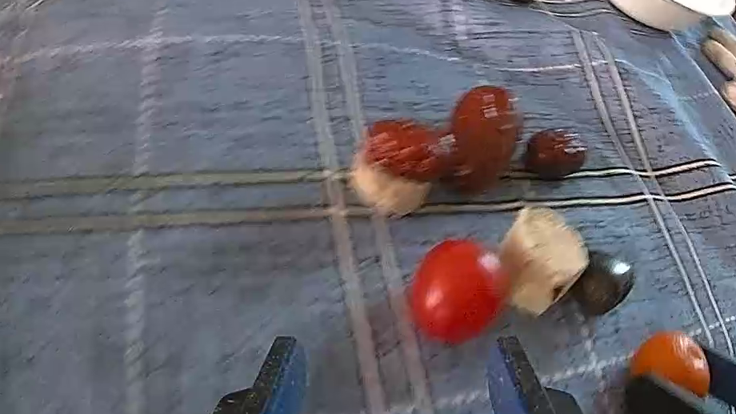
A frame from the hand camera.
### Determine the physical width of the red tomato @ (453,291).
0.029 m

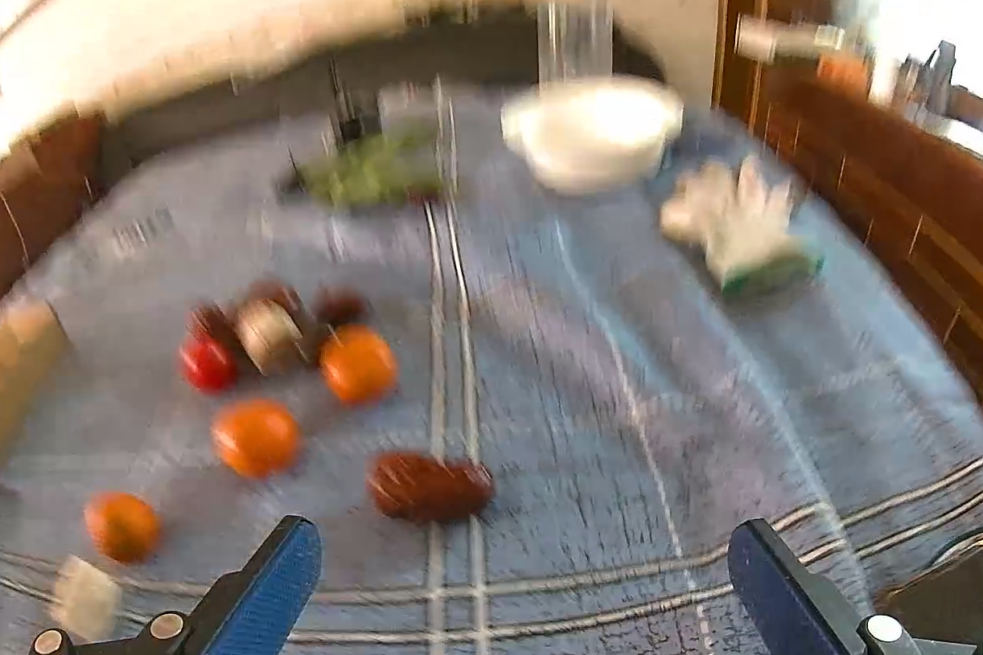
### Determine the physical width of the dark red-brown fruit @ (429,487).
0.024 m

